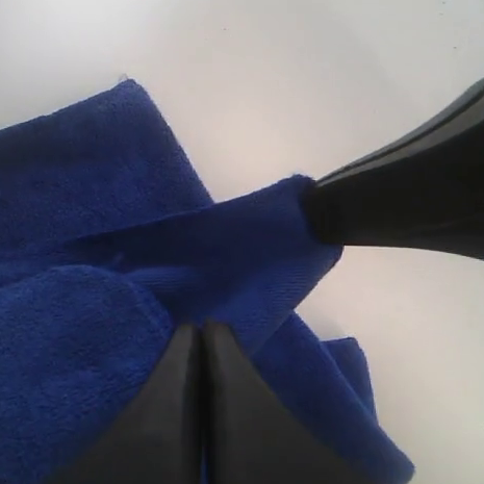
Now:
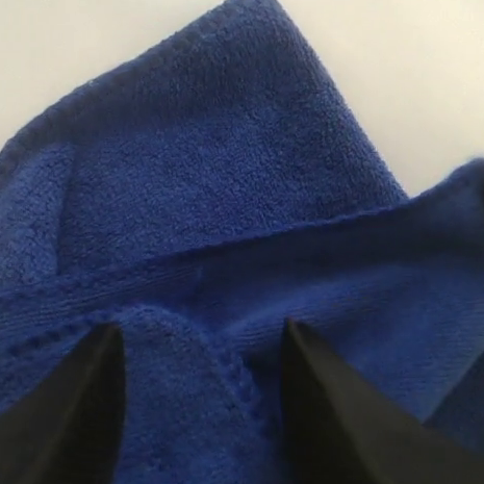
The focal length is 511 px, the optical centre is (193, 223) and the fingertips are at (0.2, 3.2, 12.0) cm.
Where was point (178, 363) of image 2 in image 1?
[111, 300]
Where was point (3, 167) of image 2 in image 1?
out of view
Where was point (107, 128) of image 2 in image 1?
[22, 161]
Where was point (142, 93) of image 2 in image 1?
[51, 138]
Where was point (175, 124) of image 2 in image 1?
[73, 165]
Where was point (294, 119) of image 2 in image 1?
[158, 171]
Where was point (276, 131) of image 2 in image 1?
[146, 178]
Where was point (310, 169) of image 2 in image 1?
[170, 205]
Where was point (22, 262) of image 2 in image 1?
out of view
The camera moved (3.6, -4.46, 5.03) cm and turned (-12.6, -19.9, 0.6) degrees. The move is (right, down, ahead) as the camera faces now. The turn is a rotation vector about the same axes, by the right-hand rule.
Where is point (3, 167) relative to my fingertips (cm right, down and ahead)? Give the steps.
Match in image 1: out of view, so can't triangulate
Depth ≈ 16.5 cm
Right of the camera = (x − centre x) × depth / focal length = (3 − 193) × 16.5 / 511 = -6.1 cm
Down from the camera = (y − centre y) × depth / focal length = (167 − 223) × 16.5 / 511 = -1.8 cm
From the fingertips = (right, down, depth) − fingertips = (-6.1, -1.8, 16.5) − (0.2, 3.2, 12.0) = (-6.3, -5.0, 4.5) cm
If I closed now, would that point be between the fingertips? no
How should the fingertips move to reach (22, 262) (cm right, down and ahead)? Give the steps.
Match in image 1: out of view, so can't triangulate
Depth ≈ 15.1 cm
Right of the camera = (x − centre x) × depth / focal length = (22 − 193) × 15.1 / 511 = -5.1 cm
Down from the camera = (y − centre y) × depth / focal length = (262 − 223) × 15.1 / 511 = 1.2 cm
From the fingertips = (right, down, depth) − fingertips = (-5.1, 1.2, 15.1) − (0.2, 3.2, 12.0) = (-5.3, -2.0, 3.1) cm
If I closed now, would that point be between the fingertips? no
